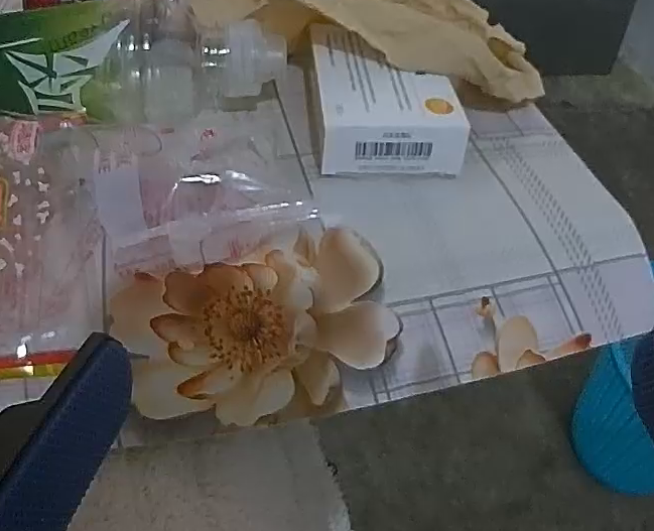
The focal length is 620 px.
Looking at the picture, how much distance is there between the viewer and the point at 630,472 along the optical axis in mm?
652

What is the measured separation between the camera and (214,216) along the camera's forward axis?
235mm

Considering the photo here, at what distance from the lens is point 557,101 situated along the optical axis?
1250 millimetres

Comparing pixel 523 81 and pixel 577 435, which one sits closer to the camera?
pixel 523 81

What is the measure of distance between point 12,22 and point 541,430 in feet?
2.422

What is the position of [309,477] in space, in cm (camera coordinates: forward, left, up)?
(24.9, 0.8, -8.9)

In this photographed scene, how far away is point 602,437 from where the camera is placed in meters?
0.667

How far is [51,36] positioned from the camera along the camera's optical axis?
0.272m

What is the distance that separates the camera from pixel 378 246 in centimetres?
29.4

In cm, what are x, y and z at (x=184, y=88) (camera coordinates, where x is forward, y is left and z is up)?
(31.7, 7.8, 9.3)

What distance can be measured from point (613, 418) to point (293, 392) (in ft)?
1.766

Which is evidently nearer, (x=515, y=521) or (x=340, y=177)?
(x=340, y=177)

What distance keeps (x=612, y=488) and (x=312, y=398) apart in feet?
2.048

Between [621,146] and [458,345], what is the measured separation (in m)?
1.084

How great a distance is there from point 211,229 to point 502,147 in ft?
0.684

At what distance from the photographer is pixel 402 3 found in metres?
0.341

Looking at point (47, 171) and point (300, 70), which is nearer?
point (47, 171)

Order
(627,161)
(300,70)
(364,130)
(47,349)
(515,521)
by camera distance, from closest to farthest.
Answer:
(47,349) < (364,130) < (300,70) < (515,521) < (627,161)

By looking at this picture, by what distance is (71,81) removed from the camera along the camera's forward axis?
28.2cm

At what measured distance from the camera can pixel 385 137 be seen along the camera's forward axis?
0.305m

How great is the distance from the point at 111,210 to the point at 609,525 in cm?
70.6

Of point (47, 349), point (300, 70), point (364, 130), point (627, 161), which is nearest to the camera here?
point (47, 349)

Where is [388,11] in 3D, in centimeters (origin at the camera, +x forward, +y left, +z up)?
(33.4, -3.4, 14.6)
